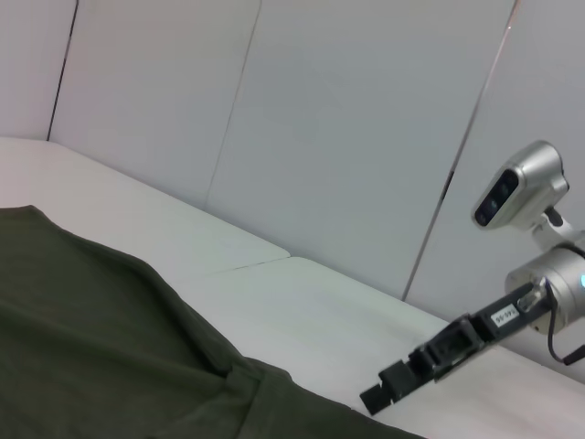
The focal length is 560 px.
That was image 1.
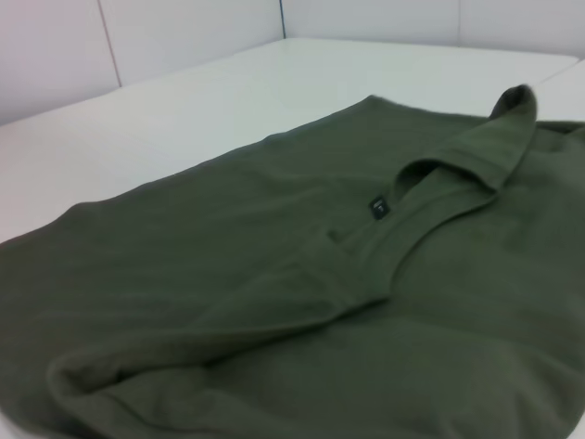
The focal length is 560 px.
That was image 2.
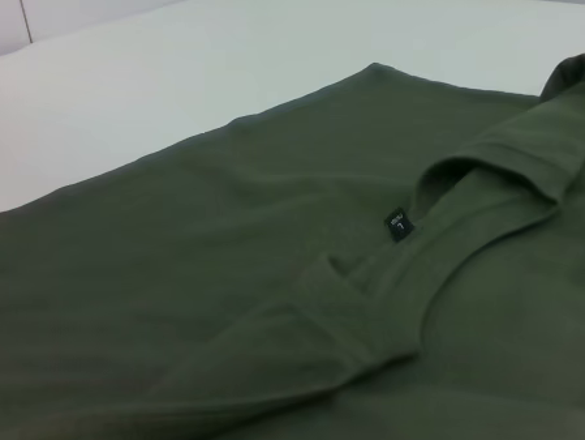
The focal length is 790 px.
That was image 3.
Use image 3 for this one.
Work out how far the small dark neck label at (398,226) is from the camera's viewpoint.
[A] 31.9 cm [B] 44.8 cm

[B]

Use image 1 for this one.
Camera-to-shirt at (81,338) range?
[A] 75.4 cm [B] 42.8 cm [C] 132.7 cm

[B]

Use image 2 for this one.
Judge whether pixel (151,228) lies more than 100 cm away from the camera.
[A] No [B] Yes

[A]

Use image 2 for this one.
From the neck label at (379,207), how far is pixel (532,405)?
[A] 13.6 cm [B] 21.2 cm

[B]

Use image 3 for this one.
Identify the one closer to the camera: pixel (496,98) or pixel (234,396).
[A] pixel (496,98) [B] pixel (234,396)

[B]

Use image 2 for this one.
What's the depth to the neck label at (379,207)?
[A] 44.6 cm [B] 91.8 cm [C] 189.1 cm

[A]

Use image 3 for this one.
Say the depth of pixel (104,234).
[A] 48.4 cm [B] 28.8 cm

[A]

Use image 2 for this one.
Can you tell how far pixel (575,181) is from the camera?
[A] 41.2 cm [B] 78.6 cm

[A]

